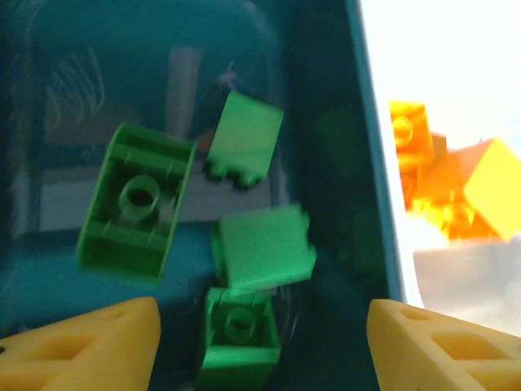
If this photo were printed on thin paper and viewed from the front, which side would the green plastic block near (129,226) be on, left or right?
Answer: Left
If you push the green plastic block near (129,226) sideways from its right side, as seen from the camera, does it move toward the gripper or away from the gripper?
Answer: Away from the gripper
